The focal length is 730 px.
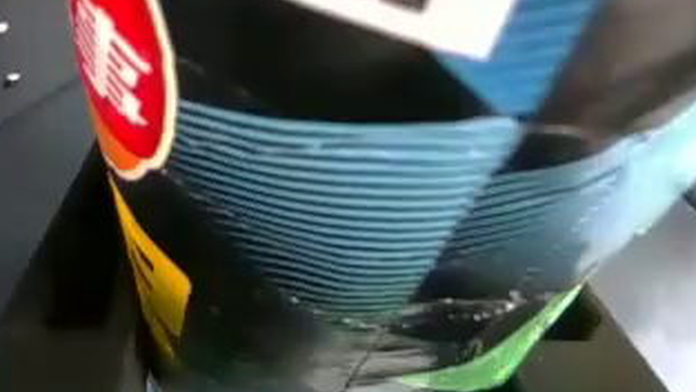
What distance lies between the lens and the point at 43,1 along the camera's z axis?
7.04 inches

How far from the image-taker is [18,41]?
183 millimetres

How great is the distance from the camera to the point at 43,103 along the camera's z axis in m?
0.209

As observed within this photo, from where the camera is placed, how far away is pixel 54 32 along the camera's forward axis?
19.2cm
